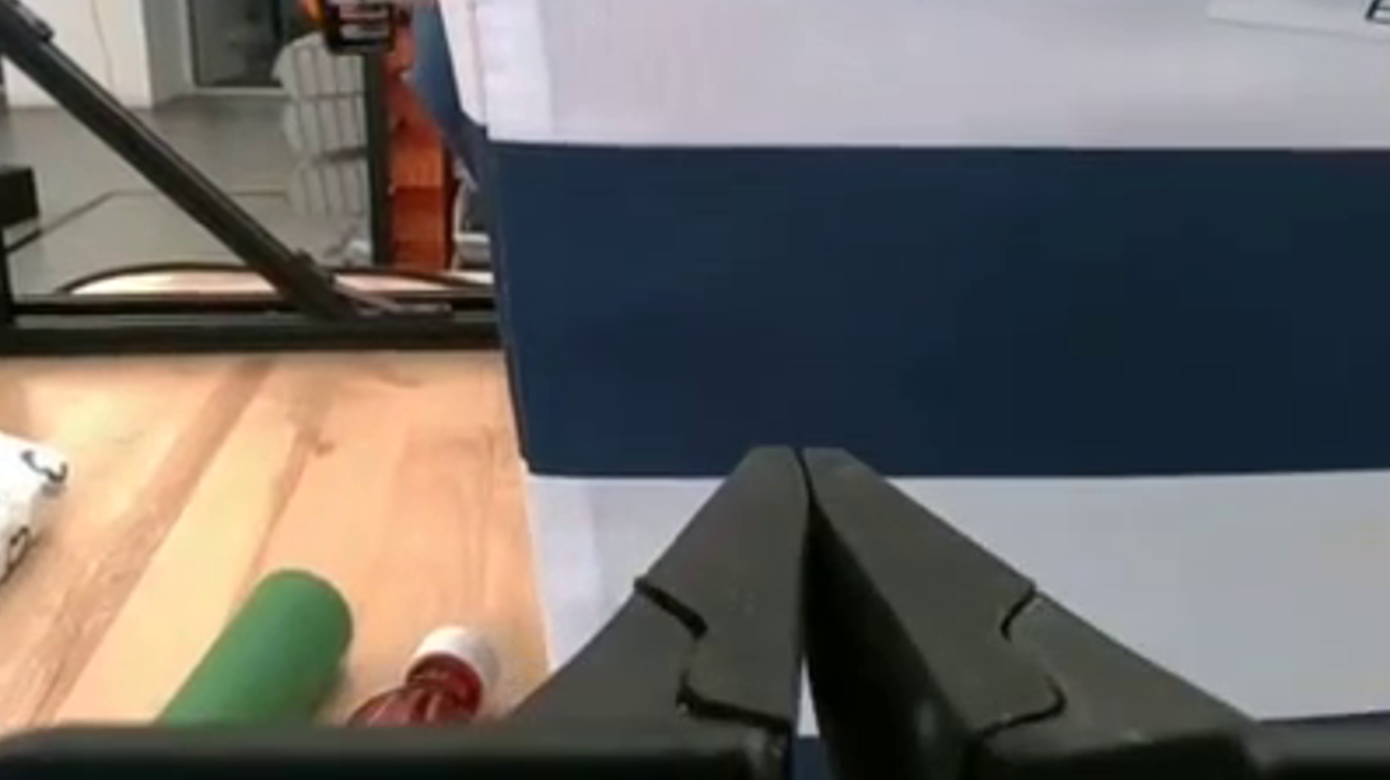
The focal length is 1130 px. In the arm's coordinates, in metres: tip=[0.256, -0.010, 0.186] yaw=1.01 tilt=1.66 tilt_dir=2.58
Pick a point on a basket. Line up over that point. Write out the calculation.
Basket: at (1136, 264)
Going straight down, the gripper lands: below the image
Offset right in the image ≈ 0.068 m
Offset up in the image ≈ 0.087 m
Image right, in the arm's axes = (cos(yaw), sin(yaw)) = (cos(1.01), sin(1.01)) = (0.532, 0.847)
Image up, in the arm's axes = (-sin(yaw), cos(yaw)) = (-0.847, 0.532)
Move = offset right · image right + offset up · image up = 0.068 · (0.532, 0.847) + 0.087 · (-0.847, 0.532) = (-0.038, 0.104) m
New position = tip + move = (0.256, -0.010) + (-0.038, 0.104) = (0.218, 0.094) m
Distance to move = √((-0.038)² + 0.104²) = 0.111 m
Lined up already (within 0.02 m)? 0.111 ≥ 0.02, so no
